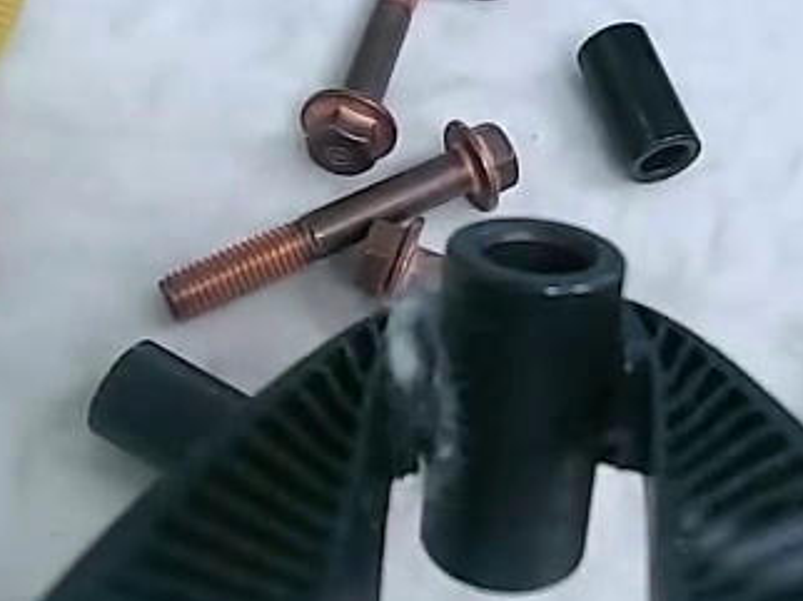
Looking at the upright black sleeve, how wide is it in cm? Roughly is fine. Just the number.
2
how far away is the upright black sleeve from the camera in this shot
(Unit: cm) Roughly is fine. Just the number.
12
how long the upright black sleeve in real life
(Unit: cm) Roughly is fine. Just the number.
4
